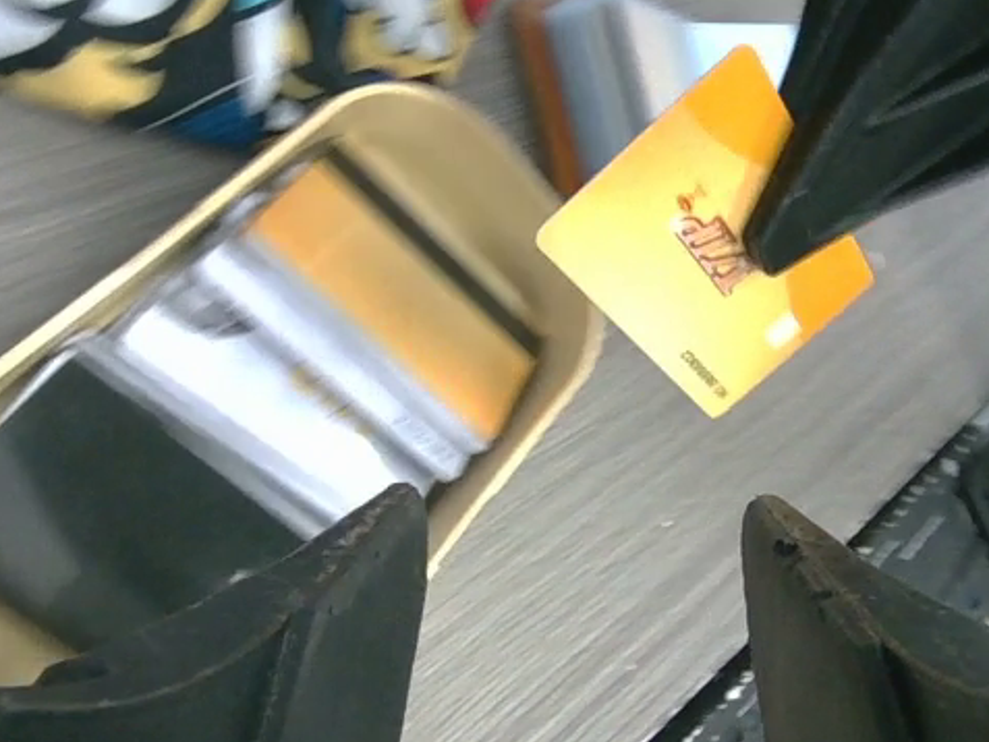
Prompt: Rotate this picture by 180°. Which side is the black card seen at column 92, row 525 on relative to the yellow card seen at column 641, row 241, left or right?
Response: right

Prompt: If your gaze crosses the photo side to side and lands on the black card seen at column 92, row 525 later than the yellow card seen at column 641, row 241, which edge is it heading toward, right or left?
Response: left

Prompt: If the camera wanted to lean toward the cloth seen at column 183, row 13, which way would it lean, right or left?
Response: left

